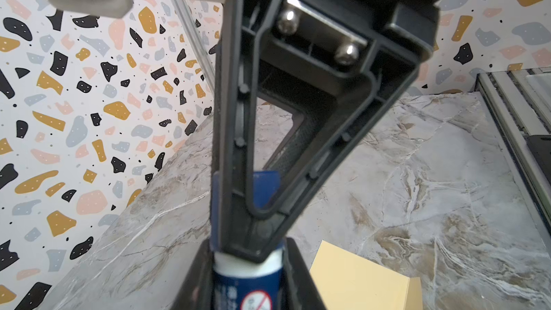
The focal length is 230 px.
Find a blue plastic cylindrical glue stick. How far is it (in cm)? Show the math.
Pixel: (246, 281)
Endpoints: (214, 282), (279, 282)
Size in the image = 279 - 214 = 65 px
Actual size: about 2.1 cm
Depth = focal length * actual size / size in the image = 230 * 2.1 / 65 = 7.4 cm
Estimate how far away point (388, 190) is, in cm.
37.3
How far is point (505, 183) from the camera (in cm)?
32.4
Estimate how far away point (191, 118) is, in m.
0.78
